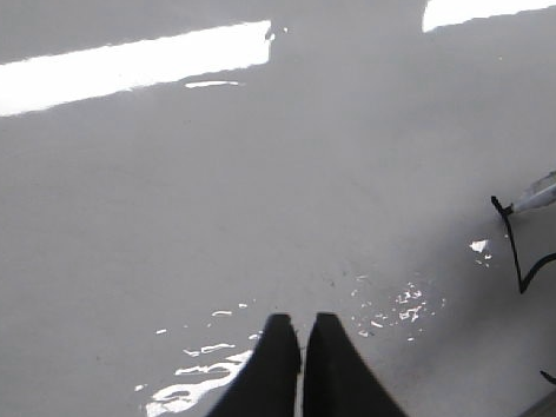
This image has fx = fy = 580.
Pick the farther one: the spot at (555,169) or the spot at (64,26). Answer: spot at (555,169)
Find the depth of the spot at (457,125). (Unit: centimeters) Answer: 34.1
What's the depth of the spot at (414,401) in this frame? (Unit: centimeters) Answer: 28.7
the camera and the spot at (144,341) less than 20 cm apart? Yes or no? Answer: no
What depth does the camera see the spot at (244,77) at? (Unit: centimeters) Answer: 29.0
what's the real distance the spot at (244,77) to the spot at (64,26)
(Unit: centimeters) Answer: 8.4
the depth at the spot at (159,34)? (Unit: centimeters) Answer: 27.6
